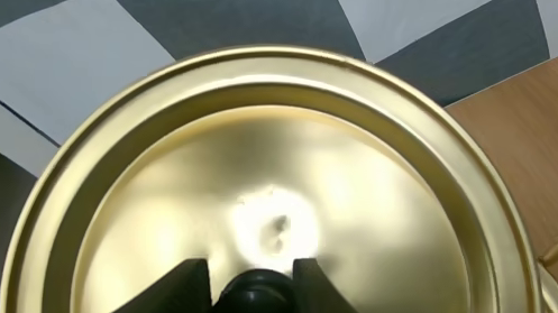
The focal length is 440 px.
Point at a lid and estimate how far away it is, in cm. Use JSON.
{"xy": [249, 157], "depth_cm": 15.9}
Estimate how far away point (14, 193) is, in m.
2.228
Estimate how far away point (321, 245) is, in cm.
15.2
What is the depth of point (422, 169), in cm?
15.1
